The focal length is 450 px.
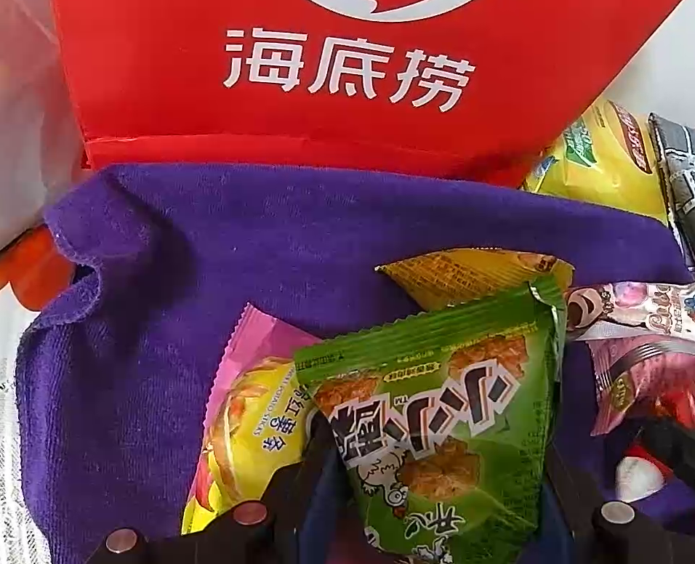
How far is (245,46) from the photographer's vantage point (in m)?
0.14

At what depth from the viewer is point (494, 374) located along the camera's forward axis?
0.09 metres

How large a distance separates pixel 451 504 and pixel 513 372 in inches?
1.31

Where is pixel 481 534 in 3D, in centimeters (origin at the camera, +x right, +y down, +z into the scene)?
(2.8, 5.7, 8.6)

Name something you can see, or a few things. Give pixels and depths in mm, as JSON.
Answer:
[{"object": "green packet", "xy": [441, 428], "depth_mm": 93}]

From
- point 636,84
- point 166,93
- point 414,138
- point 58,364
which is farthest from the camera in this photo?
point 636,84

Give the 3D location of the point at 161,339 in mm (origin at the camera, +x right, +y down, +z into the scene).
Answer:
(-80, 22, 177)

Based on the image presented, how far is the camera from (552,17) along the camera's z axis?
5.21 inches

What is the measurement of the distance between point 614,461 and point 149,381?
0.721 feet

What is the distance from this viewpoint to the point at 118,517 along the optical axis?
0.412ft

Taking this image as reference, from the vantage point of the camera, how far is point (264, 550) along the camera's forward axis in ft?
0.23

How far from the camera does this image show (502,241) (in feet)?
0.75

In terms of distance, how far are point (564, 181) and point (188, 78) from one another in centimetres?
20.4

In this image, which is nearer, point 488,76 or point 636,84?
point 488,76

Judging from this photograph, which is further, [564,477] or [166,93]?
[166,93]

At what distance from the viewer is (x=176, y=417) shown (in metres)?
0.16

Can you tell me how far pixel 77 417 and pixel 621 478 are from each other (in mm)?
214

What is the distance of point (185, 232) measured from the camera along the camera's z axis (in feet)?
0.65
